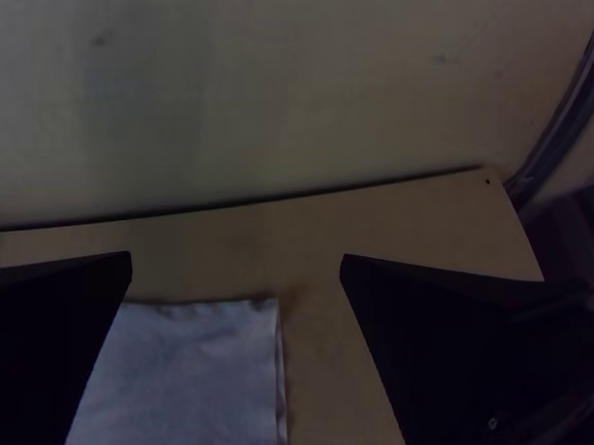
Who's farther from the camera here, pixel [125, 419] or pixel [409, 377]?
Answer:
pixel [125, 419]
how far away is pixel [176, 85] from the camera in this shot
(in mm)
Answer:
210 mm
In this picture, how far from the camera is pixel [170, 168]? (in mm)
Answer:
280 mm
